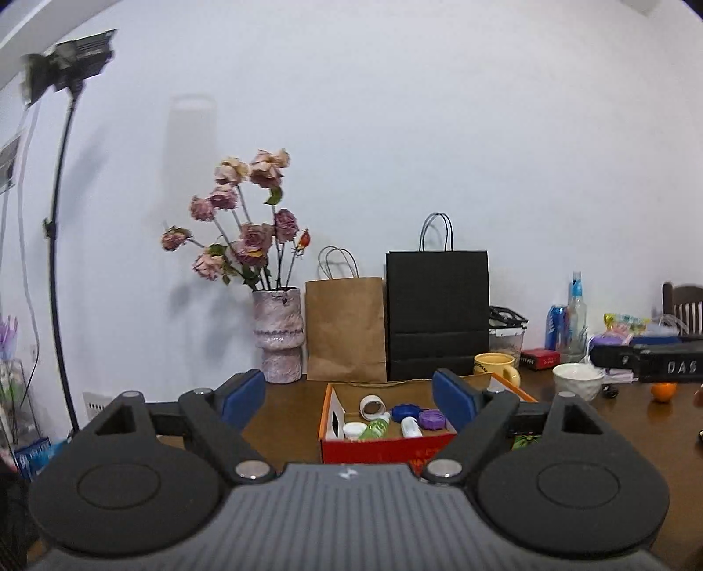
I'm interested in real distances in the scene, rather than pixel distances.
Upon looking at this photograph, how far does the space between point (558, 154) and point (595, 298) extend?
48.7 cm

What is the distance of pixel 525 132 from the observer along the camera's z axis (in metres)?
0.843

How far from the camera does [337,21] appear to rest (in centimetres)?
85.2

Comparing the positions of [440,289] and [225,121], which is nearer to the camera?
[440,289]

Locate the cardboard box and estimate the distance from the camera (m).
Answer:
(386, 448), 0.374 m

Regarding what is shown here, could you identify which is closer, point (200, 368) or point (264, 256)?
point (264, 256)

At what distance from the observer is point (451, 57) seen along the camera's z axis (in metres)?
0.841

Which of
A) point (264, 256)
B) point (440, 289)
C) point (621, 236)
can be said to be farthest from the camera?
point (621, 236)

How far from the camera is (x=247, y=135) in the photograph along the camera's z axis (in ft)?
2.915

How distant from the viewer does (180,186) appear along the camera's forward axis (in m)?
0.907

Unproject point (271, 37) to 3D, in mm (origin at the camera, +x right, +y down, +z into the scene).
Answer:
(-274, -890, 865)

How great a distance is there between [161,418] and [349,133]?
36.88 inches

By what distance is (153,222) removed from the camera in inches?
36.11

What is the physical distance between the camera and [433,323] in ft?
2.553

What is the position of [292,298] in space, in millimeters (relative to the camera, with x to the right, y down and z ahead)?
(-141, 14, 806)

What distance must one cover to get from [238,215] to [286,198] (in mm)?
147

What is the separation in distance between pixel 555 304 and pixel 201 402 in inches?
40.69

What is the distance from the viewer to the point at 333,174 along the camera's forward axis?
0.883m
